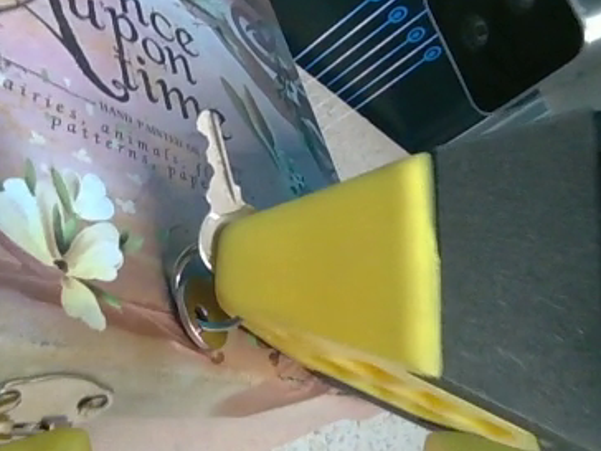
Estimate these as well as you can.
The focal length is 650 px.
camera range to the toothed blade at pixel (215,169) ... 0.114 m.
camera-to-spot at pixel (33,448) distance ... 0.079 m.
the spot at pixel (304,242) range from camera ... 0.105 m.
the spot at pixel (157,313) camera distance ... 0.106 m.
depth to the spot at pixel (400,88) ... 0.674 m.
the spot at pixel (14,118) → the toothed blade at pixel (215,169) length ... 0.035 m.
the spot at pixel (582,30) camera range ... 0.144 m.
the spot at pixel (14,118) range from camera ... 0.101 m.
